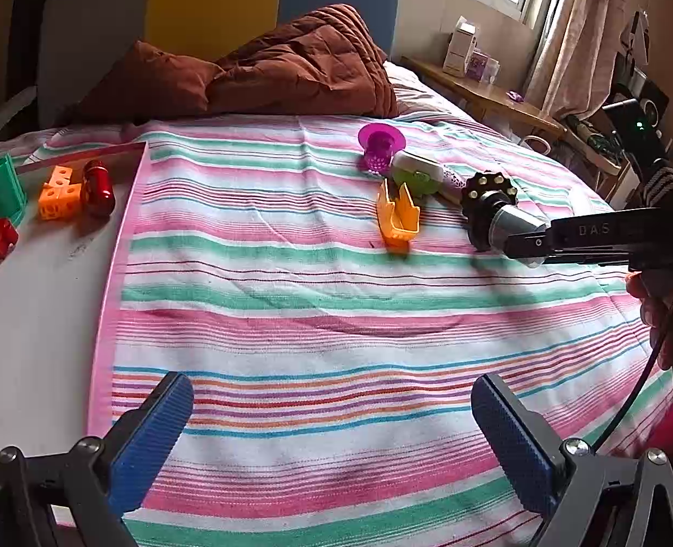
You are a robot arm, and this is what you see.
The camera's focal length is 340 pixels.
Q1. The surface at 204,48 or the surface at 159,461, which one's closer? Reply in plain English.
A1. Going with the surface at 159,461.

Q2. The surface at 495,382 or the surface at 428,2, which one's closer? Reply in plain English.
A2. Going with the surface at 495,382.

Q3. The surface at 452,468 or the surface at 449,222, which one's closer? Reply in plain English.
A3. Going with the surface at 452,468.

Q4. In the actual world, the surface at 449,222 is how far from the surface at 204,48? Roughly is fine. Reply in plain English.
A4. They're about 84 centimetres apart.

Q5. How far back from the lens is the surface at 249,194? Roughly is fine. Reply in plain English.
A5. Maybe 28 centimetres.

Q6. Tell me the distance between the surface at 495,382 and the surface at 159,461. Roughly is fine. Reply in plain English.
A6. They're about 11 centimetres apart.

